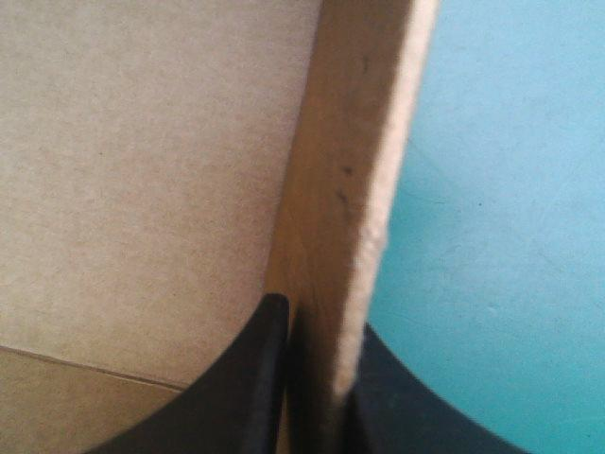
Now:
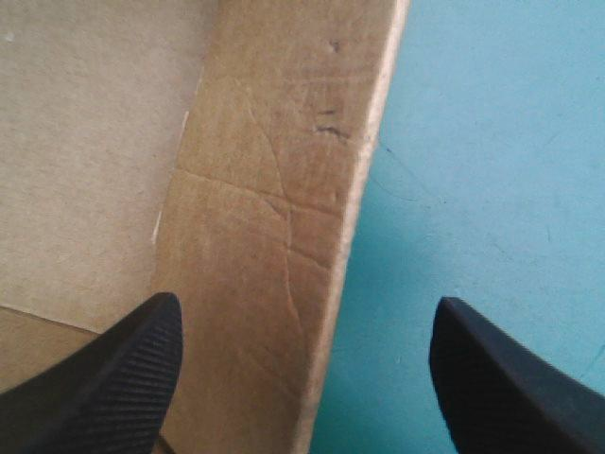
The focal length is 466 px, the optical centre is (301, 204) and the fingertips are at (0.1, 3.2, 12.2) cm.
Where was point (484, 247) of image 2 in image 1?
[527, 257]
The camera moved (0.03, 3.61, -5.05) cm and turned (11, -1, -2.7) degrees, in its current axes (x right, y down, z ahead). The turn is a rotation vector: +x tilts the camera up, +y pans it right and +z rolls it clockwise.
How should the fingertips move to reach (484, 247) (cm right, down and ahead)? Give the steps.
In image 1: (527, 257)
Lens distortion: small
With the camera's turn undone = (527, 257) rotated by (-11, 1, 2.7) degrees = (542, 363)
Shift in y = 363 - 247 = 116 px
Pixels from centre = 363 - 204 = 159 px
Depth = (focal length × move down - pixels from centre × move ahead) / shift = (466 × 3.61 - 159 × (-5.05)) / 116 = (1682.26 - (-802.95)) / 116 = 2485.21 / 116 = 21.4 cm
Right of the camera = (x - centre x) × depth / focal length = (484 - 301) × 21.4 / 466 = 8.4 cm
Down from the camera = (y - centre y) × depth / focal length = (247 - 204) × 21.4 / 466 = 2.0 cm
From the fingertips = (right, down, depth) - fingertips = (8.4, 2.0, 21.4) - (0.1, 3.2, 12.2) = (8.3, -1.2, 9.2) cm
Would closing now pinch that exact spot? no
